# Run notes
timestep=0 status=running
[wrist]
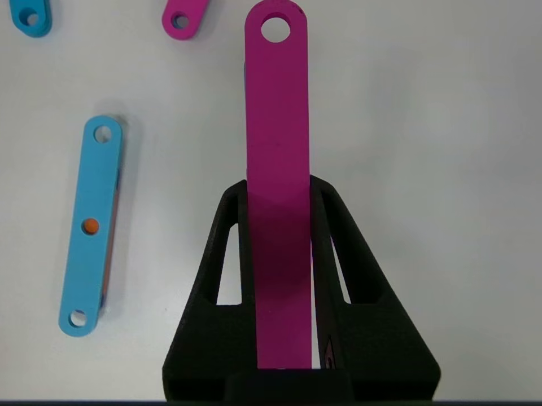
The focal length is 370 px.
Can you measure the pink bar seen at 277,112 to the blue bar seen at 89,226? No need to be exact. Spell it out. Thirteen centimetres
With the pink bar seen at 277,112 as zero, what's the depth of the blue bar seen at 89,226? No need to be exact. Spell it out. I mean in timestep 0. Seven centimetres
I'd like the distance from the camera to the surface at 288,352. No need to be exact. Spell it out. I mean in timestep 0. Thirteen centimetres
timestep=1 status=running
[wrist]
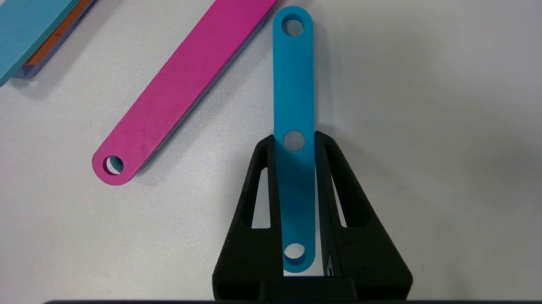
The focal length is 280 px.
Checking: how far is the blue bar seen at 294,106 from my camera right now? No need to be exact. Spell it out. Thirteen centimetres
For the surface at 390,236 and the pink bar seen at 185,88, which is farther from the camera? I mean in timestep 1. The surface at 390,236
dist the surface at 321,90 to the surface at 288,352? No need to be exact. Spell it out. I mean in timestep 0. Fifteen centimetres
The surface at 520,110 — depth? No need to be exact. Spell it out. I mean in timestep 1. Fourteen centimetres
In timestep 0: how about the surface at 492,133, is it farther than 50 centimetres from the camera No
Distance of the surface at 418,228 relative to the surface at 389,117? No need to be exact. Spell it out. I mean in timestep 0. Seven centimetres
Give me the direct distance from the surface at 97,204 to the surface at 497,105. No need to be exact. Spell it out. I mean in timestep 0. Twenty-four centimetres
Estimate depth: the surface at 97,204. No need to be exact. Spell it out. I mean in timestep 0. Nineteen centimetres
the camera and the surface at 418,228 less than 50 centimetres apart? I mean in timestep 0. Yes
